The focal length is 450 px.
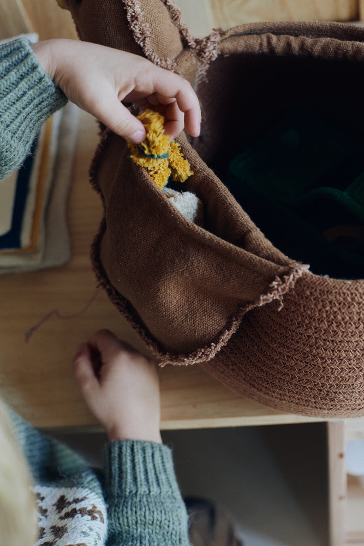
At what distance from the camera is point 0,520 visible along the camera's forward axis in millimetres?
342

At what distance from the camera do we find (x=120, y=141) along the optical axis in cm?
43

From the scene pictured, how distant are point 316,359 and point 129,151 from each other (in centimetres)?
23

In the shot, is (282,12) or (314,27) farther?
(282,12)

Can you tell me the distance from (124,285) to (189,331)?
0.07 m

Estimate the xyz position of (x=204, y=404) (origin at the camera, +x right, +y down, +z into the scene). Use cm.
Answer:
(3, 15, 52)

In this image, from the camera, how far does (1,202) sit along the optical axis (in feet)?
2.07

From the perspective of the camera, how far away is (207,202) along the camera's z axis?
0.38 metres

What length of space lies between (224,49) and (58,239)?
12.6 inches

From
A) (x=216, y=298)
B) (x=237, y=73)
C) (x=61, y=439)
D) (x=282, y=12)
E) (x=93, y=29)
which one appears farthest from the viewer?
(x=61, y=439)

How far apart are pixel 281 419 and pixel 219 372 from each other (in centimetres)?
12

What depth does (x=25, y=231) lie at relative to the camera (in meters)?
0.61

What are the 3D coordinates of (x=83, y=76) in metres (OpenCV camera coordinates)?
(-0.08, -0.17, 0.39)

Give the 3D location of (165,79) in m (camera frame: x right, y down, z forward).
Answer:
(-0.01, -0.17, 0.40)

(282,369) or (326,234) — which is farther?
(326,234)

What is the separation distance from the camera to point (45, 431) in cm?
56

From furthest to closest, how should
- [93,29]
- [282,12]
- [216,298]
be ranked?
[282,12] → [93,29] → [216,298]

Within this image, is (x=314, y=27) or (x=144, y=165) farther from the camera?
(x=314, y=27)

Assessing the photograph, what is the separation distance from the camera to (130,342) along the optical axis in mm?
568

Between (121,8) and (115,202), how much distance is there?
0.18 metres

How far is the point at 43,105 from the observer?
41 cm

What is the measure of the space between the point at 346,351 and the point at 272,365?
6 centimetres

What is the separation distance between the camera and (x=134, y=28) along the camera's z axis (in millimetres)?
423
